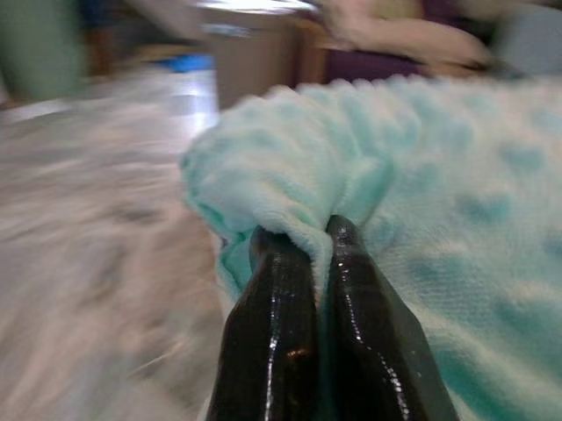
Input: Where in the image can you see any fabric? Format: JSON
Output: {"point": [414, 211]}
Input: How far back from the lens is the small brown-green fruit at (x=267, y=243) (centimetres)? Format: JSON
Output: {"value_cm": null}
